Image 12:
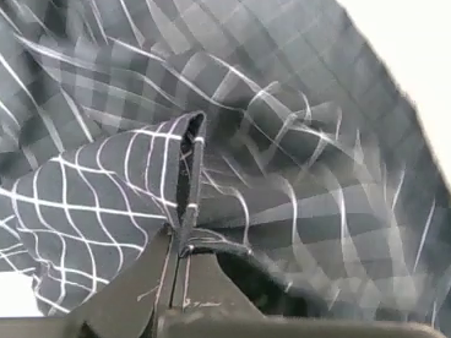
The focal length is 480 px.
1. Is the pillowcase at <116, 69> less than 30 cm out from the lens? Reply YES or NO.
YES.
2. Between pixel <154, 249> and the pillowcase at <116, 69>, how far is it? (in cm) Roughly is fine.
Around 14 cm.
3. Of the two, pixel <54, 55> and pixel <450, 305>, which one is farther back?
Pixel <450, 305>.
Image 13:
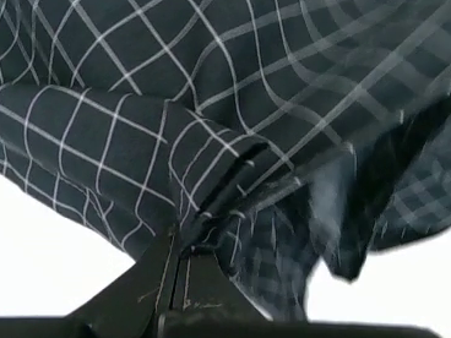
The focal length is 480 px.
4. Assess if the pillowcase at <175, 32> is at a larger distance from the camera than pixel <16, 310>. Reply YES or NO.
NO.
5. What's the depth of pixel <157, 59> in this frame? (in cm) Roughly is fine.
Around 22 cm.
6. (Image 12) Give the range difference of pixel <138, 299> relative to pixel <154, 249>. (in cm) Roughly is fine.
Around -3 cm.
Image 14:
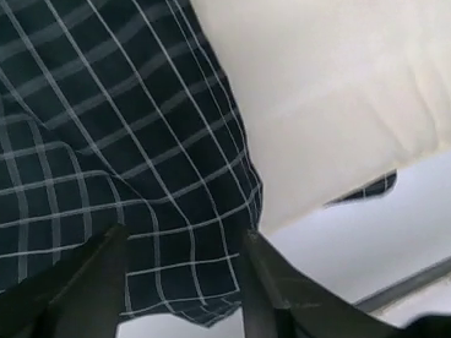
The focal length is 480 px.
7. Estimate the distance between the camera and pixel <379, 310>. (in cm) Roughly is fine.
Around 38 cm.
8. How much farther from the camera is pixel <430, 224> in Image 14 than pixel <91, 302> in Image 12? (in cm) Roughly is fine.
29 cm.
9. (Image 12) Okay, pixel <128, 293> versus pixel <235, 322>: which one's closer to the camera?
Pixel <235, 322>.
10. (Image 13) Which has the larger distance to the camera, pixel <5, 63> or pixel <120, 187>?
Pixel <5, 63>.
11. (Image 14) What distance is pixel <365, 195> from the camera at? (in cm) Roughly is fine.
Around 35 cm.
